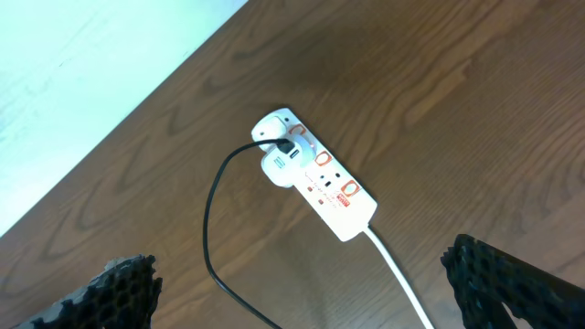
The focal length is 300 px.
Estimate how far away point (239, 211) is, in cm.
44.6
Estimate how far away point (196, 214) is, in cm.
46.5
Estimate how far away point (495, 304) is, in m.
0.071
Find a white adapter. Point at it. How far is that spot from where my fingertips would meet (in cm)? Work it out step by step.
Where the fingertips would meet: at (289, 272), depth ≈ 9.5 cm
White adapter: at (302, 164), depth ≈ 37.8 cm
Ahead = object depth − fingertip depth = 37.8 − 9.5 = 28.3 cm
Right of the fingertips ≈ 1.6 cm
Down from the fingertips ≈ -3.3 cm
Distance = √(ahead² + right² + down²) = √(28.3² + 1.6² + (-3.3)²) = 28.5 cm
